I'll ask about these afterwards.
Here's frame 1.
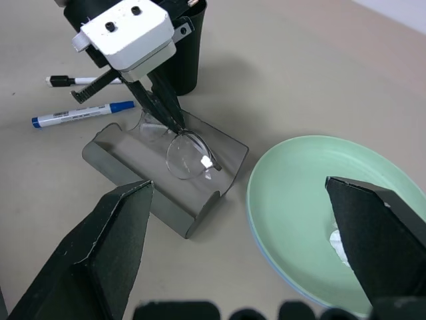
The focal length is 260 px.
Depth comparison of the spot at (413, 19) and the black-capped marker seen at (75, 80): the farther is the spot at (413, 19).
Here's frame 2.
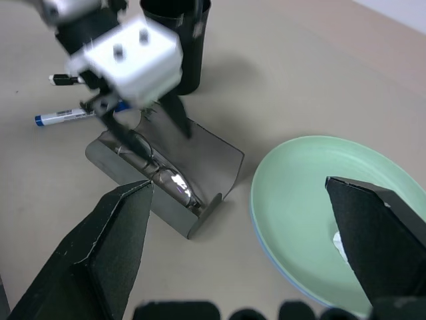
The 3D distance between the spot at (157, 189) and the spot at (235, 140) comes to 11.6 cm.
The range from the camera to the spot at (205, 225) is 25.4 cm.
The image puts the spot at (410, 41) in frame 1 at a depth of 46.8 cm.
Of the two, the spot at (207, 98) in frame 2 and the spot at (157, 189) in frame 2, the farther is the spot at (207, 98) in frame 2.
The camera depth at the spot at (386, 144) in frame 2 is 33.4 cm.
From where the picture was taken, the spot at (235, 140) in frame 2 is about 32.1 cm away.
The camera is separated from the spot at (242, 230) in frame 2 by 25.3 cm.
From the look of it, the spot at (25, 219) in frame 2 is 24.7 cm from the camera.
